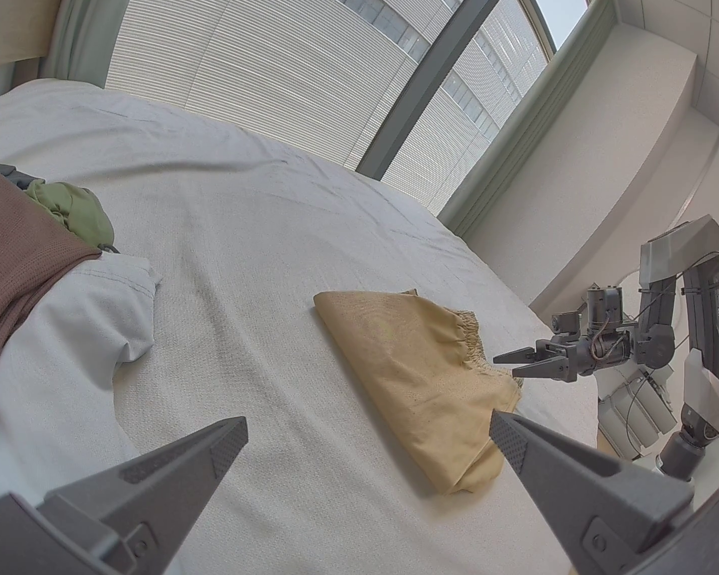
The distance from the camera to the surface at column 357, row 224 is 62.6 cm.
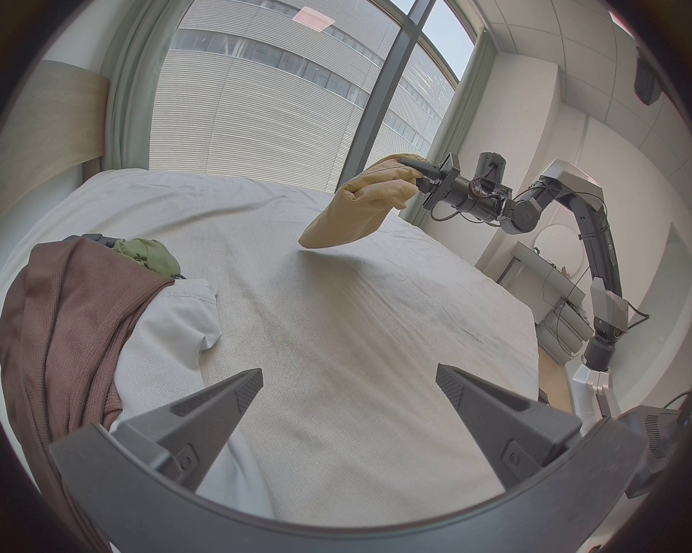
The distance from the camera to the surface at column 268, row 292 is 27.7 cm.
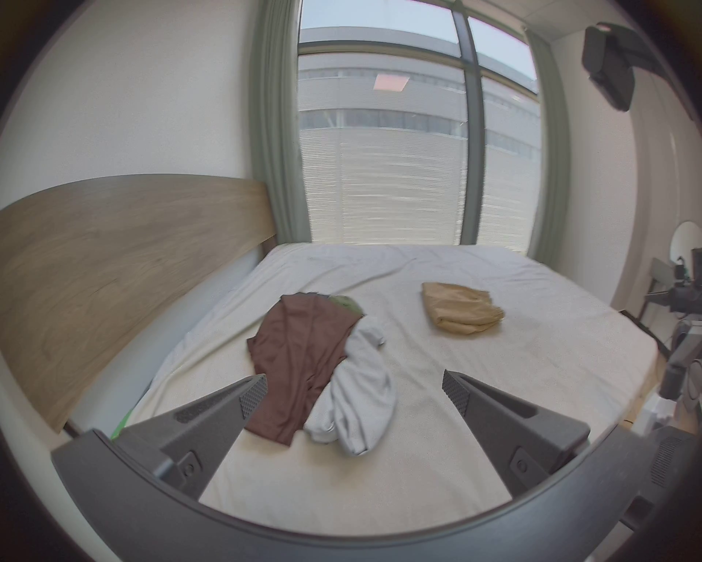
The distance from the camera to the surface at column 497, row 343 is 43.3 cm.
